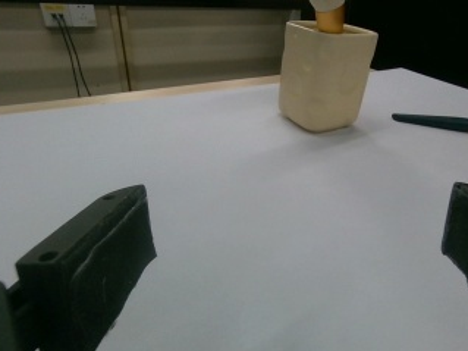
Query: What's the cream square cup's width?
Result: Something like 0.096 m.
